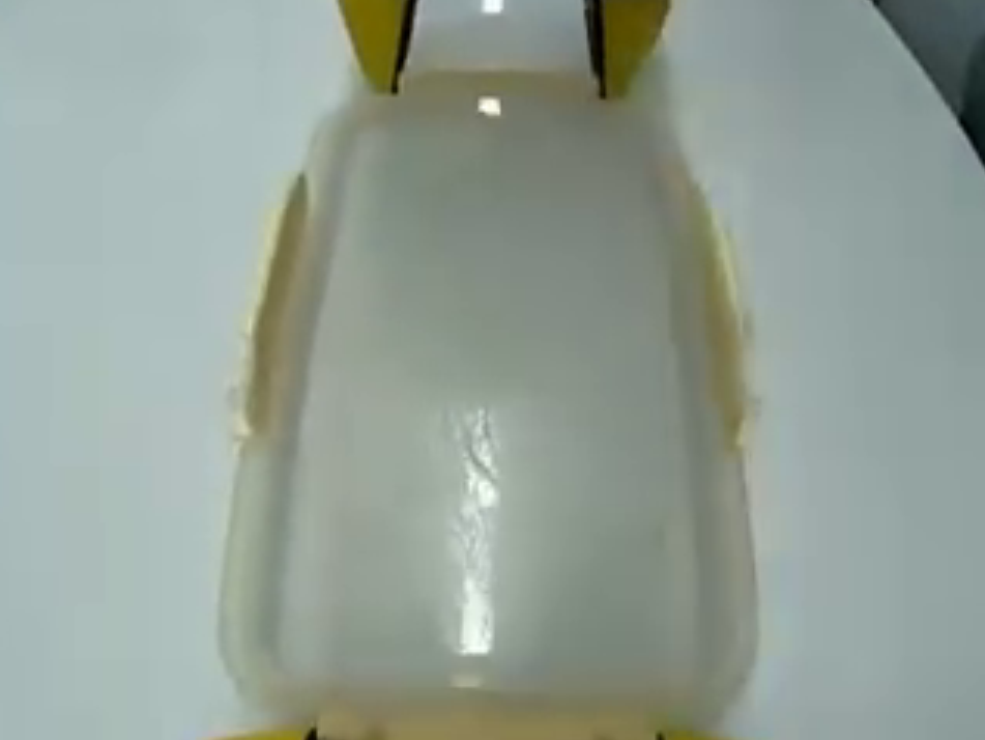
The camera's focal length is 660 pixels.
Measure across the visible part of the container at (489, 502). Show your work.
Actual size ≈ 12.1 cm
Edge pixels: (243, 413), (747, 413)
Size in the image = 747 − 243 = 504 px
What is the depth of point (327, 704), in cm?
12.4
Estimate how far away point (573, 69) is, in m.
0.20
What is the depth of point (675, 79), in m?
0.20
